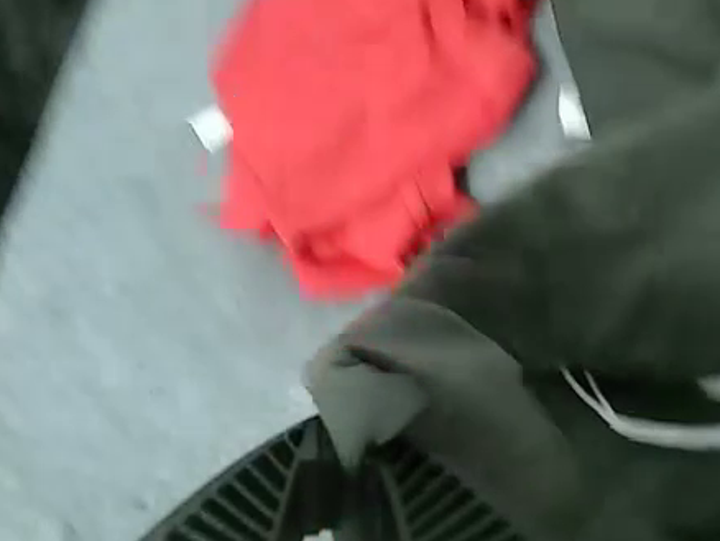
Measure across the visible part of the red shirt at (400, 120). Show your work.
Real span ≈ 13.6 cm
Edges: (219, 106), (503, 128)
Apparent span = √((503 - 219)² + (128 - 106)²) = 285 px
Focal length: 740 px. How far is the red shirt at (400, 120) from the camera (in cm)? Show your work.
Distance from the camera = focal length · real span / apparent span = 740 · 13.6 / 285 = 35.3 cm
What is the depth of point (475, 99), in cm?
32.3
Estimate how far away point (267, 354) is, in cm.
35.8
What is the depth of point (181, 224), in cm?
39.8
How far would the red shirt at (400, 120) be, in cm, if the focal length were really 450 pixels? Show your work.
Distance from the camera = focal length · real span / apparent span = 450 · 13.6 / 285 = 21.5 cm
